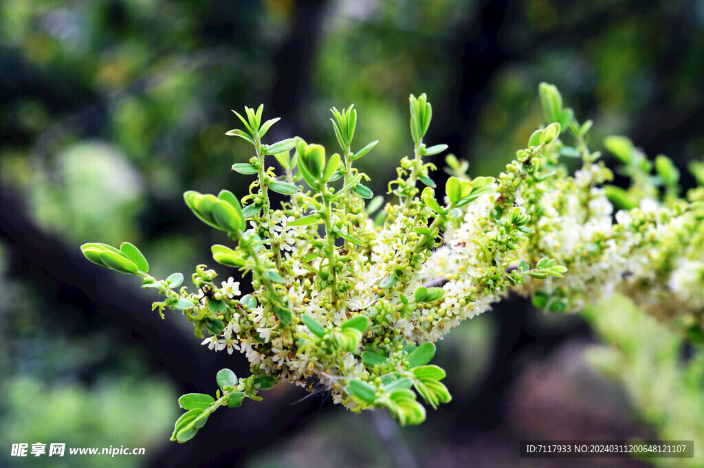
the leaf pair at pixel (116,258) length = 0.02 m
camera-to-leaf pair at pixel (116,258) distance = 0.14 m
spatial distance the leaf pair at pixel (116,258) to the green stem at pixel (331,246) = 0.06 m
